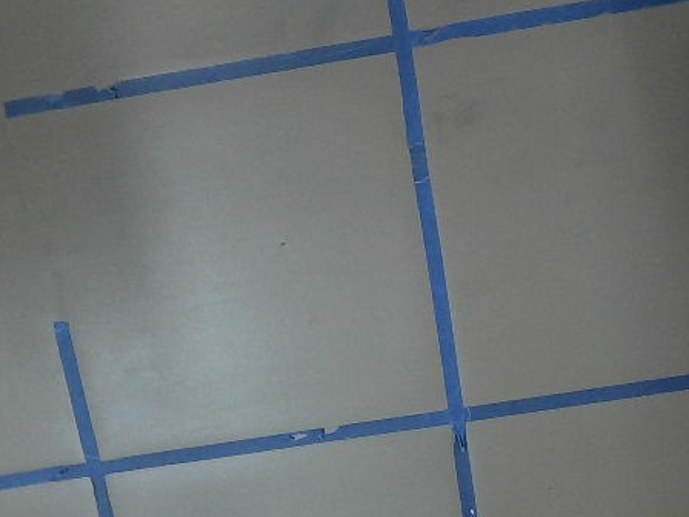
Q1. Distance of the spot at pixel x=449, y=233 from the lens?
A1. 449 mm.

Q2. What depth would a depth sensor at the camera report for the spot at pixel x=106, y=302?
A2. 475 mm.

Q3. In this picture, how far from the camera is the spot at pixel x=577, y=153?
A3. 434 mm.

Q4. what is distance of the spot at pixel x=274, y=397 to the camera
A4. 474 mm.

